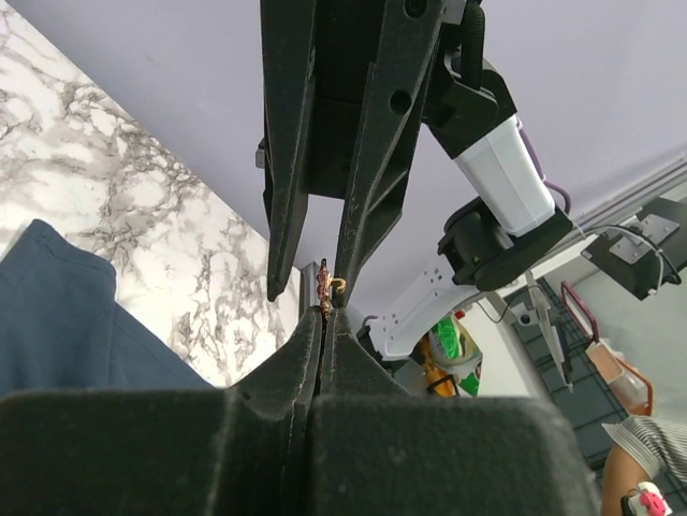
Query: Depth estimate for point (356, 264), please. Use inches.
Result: 6.5 inches.
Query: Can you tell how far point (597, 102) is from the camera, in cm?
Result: 75.1 centimeters.
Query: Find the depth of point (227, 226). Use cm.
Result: 74.1 centimeters.
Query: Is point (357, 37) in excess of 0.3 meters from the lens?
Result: No.
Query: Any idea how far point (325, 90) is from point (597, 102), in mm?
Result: 763 millimeters.
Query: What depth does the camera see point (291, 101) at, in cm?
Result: 15.9 centimeters.
